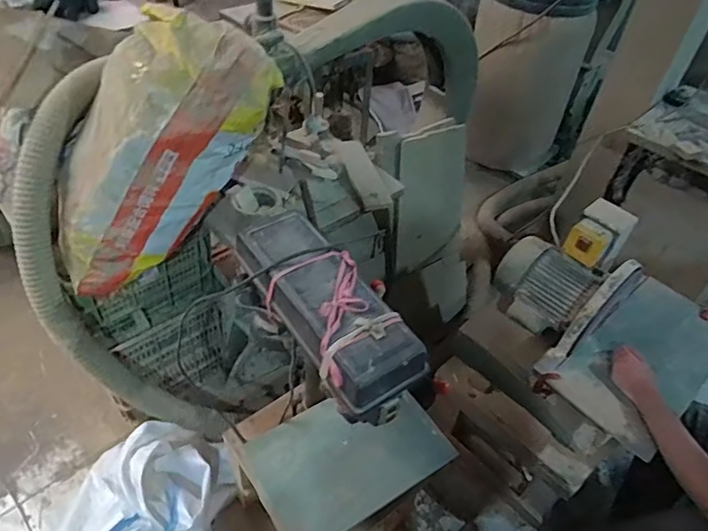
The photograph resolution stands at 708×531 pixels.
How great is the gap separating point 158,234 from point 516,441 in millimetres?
1014

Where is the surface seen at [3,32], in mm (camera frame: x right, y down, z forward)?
(-755, -504, 1127)

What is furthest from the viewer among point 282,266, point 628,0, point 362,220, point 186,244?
point 628,0

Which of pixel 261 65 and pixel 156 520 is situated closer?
pixel 261 65

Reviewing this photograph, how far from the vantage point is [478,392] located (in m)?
1.405

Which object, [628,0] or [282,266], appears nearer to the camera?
[282,266]

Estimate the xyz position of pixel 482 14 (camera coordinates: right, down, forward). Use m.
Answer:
(0.566, -1.101, 2.291)

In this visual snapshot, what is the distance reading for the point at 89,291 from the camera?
47.65 inches

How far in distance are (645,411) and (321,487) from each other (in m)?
0.655

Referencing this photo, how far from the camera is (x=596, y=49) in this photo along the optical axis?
225.2cm

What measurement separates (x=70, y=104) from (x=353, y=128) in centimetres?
138.3

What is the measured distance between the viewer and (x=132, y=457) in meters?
1.304

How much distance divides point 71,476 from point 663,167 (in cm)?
196.3

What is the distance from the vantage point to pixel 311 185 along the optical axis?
1343 millimetres

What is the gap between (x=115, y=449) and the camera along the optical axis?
1405mm

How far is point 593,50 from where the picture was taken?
225.1 cm

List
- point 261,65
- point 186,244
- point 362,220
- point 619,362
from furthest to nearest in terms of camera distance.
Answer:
point 362,220 > point 186,244 > point 619,362 > point 261,65

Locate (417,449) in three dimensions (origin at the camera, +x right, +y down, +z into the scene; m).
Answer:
(0.123, 0.354, 1.006)

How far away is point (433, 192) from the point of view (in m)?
1.658

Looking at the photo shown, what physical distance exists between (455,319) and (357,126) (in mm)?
973

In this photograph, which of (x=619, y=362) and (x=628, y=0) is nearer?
(x=619, y=362)

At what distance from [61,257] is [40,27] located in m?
0.519

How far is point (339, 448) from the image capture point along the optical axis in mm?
1008
